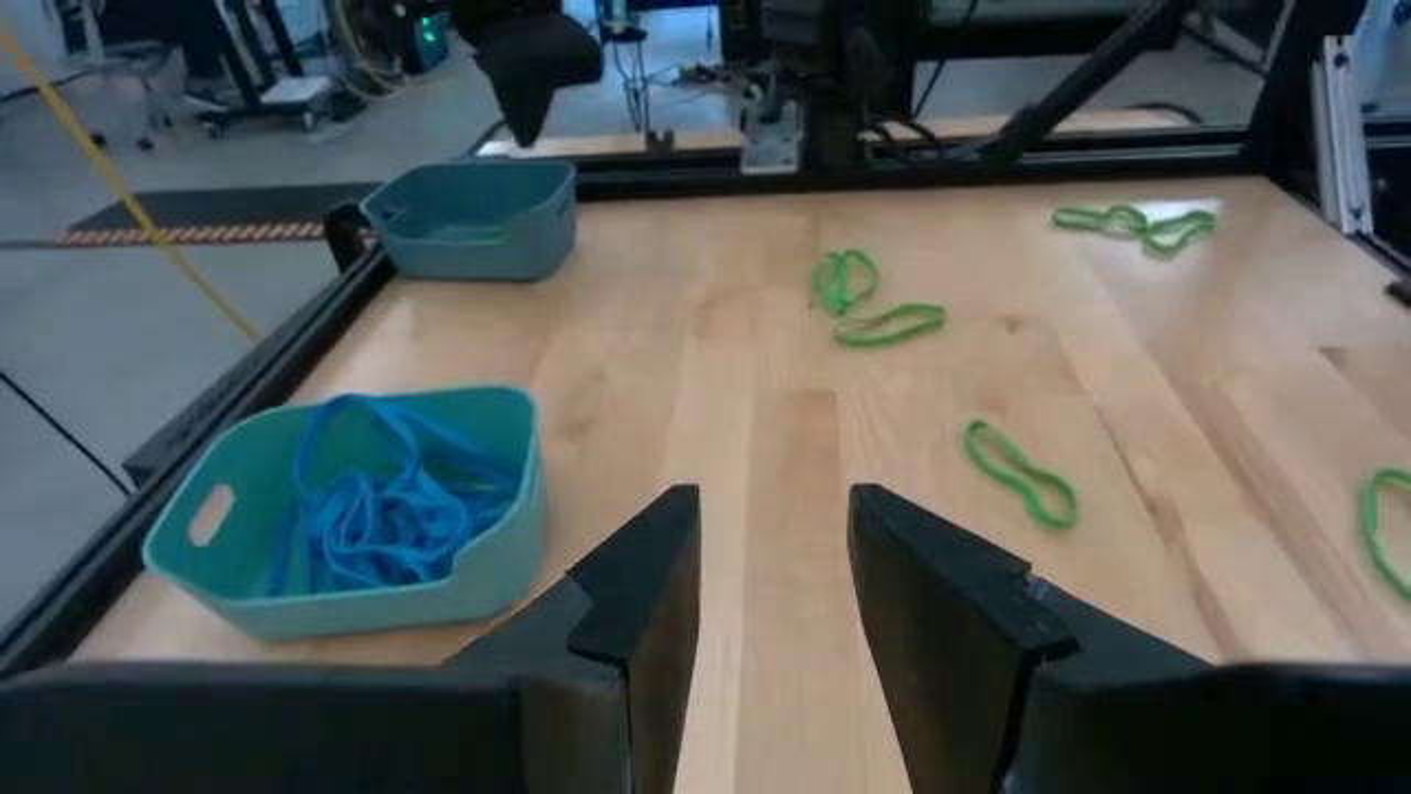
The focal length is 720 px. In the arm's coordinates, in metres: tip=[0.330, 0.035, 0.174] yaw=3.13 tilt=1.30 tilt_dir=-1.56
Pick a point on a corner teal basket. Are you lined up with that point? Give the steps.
Corner teal basket: pixel (217, 570)
Spot straight below the gripper: below the image
Error right in the image ≈ -0.242 m
Error up in the image ≈ 0.132 m
Image right, in the arm's axes = (cos(yaw), sin(yaw)) = (cos(3.13), sin(3.13)) = (-1.000, 0.012)
Image up, in the arm's axes = (-sin(yaw), cos(yaw)) = (-0.012, -1.000)
Move = error right × image right + error up × image up = -0.242 × (-1.000, 0.012) + 0.132 × (-0.012, -1.000) = (0.240, -0.135) m
Goal = tip + move = (0.330, 0.035) + (0.240, -0.135) = (0.570, -0.100) m
Distance to move = √(0.240² + (-0.135)²) = 0.275 m
Lined up (within 0.02 m)? 0.275 ≥ 0.02, so no
